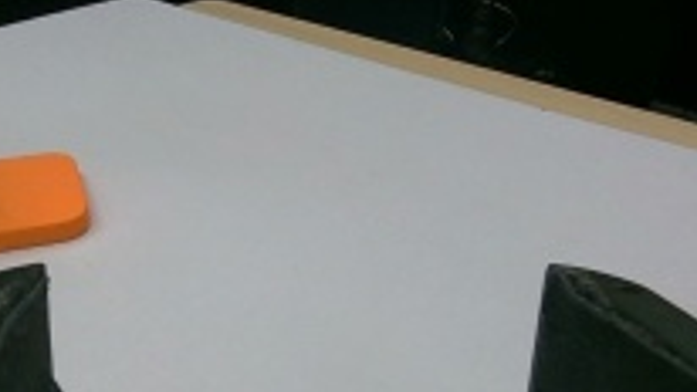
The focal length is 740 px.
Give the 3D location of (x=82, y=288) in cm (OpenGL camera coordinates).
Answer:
(-11.0, -3.8, -29.1)

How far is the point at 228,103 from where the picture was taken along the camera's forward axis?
473mm

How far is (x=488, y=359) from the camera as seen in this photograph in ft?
0.90

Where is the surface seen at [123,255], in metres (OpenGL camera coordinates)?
(-0.100, -0.026, -0.316)

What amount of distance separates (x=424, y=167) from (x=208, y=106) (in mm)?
146

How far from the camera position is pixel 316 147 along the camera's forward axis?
0.42 m

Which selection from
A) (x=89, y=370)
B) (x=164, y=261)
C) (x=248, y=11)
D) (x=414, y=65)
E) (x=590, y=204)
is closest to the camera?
(x=89, y=370)

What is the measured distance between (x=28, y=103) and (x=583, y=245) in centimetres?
33.7

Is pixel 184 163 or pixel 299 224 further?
pixel 184 163

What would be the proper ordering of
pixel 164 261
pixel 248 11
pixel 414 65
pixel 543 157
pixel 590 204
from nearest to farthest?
pixel 164 261
pixel 590 204
pixel 543 157
pixel 414 65
pixel 248 11

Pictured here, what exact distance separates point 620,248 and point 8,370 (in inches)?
12.51

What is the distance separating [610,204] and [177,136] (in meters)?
0.23

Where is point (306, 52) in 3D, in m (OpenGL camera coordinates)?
(-0.034, 0.106, -0.560)

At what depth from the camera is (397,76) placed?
0.53 metres

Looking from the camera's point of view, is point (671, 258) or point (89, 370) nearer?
point (89, 370)

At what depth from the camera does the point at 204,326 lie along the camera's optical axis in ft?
0.91

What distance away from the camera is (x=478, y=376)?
10.46 inches

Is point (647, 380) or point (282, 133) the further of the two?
point (282, 133)

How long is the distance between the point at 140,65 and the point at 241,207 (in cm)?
21.4

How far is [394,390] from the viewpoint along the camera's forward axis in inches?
10.07

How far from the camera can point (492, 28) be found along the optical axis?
211.0cm

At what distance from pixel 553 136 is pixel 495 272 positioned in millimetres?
153

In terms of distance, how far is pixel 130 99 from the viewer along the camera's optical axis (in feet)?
1.54
